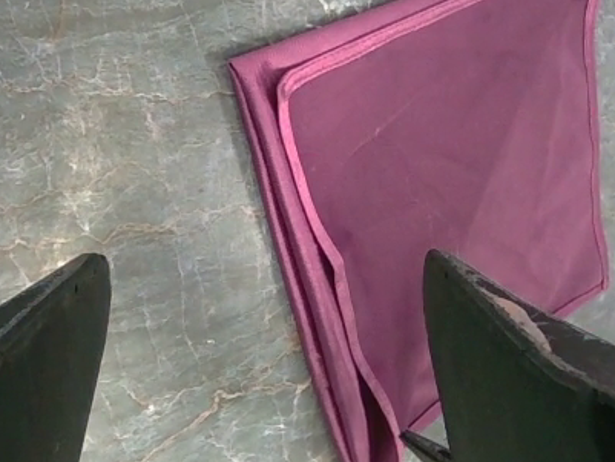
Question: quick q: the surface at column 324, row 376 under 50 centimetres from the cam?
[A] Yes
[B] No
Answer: [A] Yes

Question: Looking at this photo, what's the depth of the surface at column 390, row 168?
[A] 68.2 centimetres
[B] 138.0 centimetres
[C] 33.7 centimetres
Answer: [C] 33.7 centimetres

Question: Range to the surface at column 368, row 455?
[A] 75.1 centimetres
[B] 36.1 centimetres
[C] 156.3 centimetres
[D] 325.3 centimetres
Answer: [B] 36.1 centimetres

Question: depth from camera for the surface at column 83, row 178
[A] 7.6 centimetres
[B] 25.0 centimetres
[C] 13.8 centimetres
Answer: [B] 25.0 centimetres

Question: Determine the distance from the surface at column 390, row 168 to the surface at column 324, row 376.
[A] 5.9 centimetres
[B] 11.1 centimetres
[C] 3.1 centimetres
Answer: [B] 11.1 centimetres

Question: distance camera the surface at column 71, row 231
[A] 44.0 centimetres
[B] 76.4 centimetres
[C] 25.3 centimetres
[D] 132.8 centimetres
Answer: [C] 25.3 centimetres

